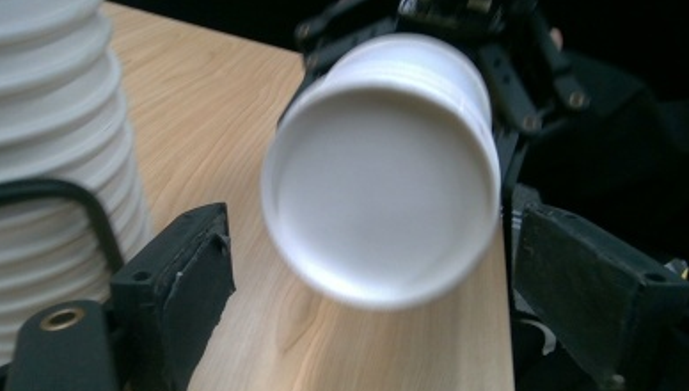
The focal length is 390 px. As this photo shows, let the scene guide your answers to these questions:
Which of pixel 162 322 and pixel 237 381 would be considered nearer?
pixel 162 322

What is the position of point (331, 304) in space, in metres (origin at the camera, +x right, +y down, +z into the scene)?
(-0.008, 0.067, 0.234)

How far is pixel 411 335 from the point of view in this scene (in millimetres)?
228

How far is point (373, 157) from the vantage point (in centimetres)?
10.3

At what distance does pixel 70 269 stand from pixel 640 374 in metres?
0.16

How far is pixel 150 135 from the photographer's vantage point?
0.32 metres

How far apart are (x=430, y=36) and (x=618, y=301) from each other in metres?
0.15

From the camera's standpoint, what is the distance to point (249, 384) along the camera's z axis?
0.623 ft

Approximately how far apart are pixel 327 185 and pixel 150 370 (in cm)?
6.1

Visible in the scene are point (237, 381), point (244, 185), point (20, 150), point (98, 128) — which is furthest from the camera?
point (244, 185)

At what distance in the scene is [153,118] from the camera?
0.34 meters

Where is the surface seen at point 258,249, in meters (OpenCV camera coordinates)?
(-0.058, 0.036, 0.255)

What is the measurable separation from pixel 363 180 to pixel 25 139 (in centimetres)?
8.9

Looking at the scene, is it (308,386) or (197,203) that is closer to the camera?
(308,386)

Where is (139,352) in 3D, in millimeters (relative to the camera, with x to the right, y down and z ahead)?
(-36, 27, 65)

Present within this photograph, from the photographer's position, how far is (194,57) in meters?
0.45

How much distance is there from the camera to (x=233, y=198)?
0.942ft

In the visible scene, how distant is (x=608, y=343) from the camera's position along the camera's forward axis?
0.07 m

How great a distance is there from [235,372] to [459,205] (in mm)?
152

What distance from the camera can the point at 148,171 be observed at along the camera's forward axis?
11.48 inches

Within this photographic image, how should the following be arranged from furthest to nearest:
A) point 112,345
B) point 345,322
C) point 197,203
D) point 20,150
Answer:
point 197,203 → point 345,322 → point 20,150 → point 112,345

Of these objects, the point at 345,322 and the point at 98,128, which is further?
the point at 345,322

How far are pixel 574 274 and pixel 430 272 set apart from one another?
0.136 ft
